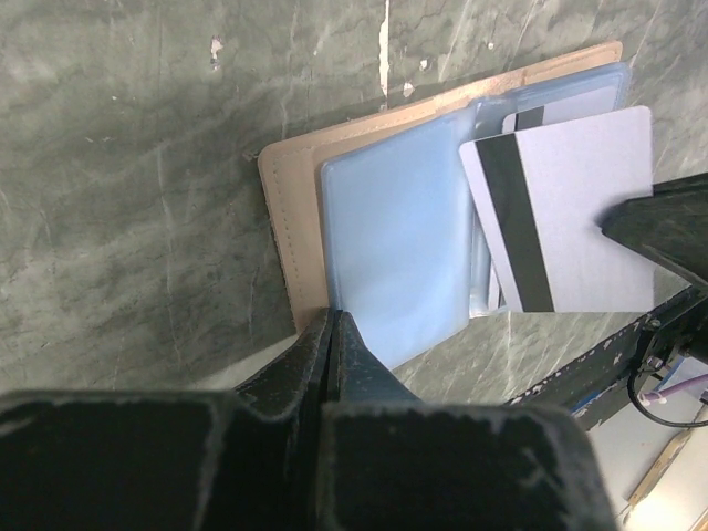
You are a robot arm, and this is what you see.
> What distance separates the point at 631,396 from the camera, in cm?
38.5cm
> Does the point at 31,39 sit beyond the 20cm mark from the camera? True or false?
False
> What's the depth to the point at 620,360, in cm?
35.9cm
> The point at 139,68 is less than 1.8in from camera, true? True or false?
False
